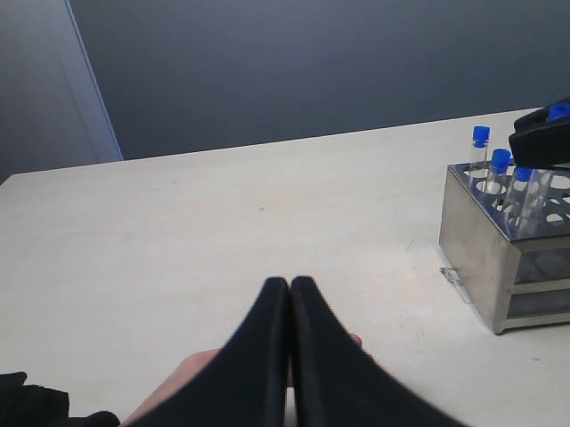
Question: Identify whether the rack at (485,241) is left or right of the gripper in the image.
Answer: right

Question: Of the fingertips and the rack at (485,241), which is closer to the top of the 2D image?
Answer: the rack at (485,241)

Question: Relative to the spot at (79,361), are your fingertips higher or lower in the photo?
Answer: higher

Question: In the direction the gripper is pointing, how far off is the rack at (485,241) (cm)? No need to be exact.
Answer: about 21 centimetres

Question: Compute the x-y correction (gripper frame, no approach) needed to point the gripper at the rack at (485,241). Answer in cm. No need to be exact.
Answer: right by 16 centimetres and down by 8 centimetres

